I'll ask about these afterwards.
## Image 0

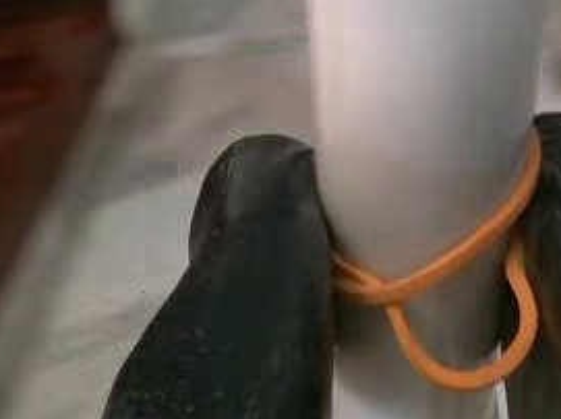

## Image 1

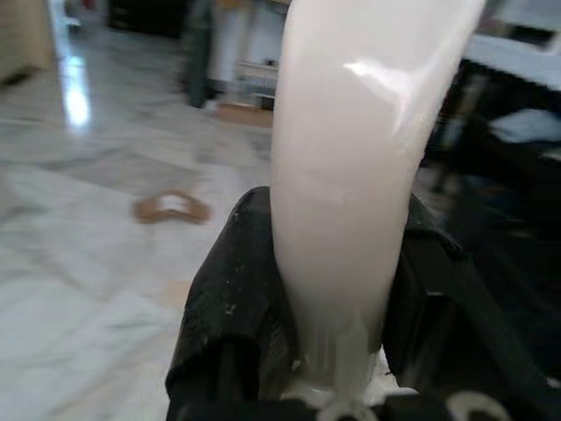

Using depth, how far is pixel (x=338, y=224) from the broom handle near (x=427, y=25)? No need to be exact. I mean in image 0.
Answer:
2 cm.
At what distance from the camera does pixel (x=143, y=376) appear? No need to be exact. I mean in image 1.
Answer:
82 cm.
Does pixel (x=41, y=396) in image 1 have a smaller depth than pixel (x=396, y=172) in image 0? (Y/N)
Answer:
N.
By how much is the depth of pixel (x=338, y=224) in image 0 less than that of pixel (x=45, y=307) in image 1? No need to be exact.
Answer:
81 cm.
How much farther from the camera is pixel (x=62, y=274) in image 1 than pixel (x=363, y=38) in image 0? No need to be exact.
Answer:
90 cm.
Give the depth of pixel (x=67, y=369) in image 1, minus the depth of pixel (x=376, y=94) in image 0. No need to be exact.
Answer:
74 cm.
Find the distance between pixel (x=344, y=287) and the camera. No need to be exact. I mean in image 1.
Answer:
6 cm.
